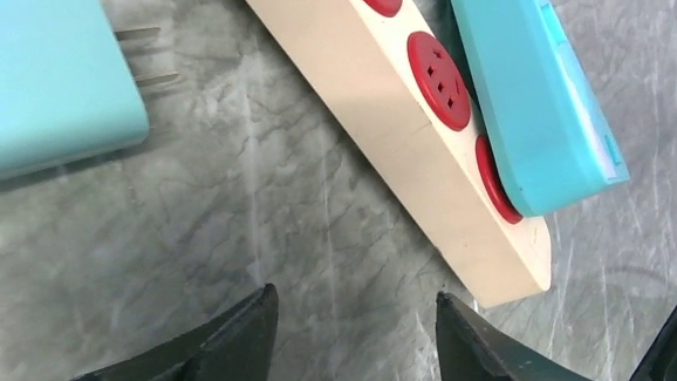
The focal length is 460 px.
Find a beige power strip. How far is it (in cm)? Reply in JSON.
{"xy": [344, 19], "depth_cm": 13.2}
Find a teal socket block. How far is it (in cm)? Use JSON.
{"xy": [555, 149], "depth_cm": 14.4}
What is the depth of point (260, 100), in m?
0.157
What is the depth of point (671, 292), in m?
0.361
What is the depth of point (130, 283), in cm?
13.2
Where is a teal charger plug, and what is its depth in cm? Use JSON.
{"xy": [72, 102], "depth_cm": 10.1}
